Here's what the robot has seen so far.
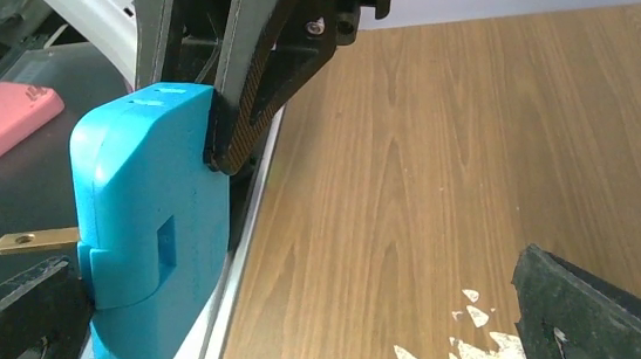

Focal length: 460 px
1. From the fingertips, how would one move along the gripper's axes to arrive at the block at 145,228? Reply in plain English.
1.3 in to the left, 0.4 in up and 0.2 in forward in the hand's frame.
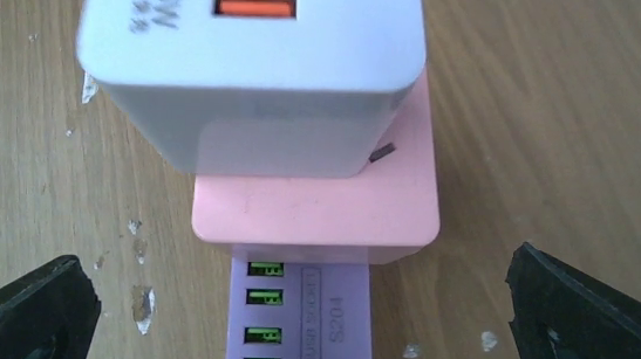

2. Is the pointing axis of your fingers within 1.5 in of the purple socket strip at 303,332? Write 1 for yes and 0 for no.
0
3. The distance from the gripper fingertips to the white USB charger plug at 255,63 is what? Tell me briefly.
My estimate: 2.1 in.
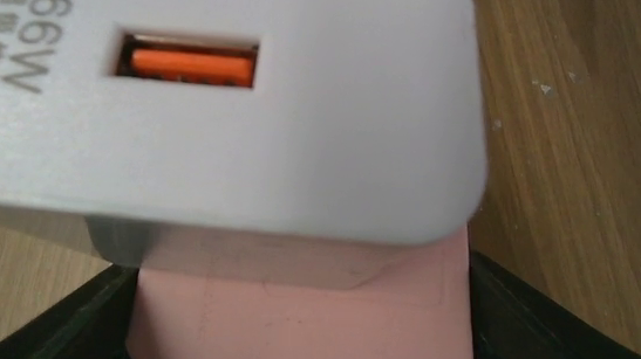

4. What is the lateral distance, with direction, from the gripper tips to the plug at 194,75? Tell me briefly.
Looks like 0.4 in to the left.
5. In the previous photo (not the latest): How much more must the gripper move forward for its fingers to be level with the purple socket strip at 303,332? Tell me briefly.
1.2 in more.
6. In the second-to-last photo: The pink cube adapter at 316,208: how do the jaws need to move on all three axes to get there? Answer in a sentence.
I'd say 0.1 in to the right, 0.2 in up and 0.7 in forward.
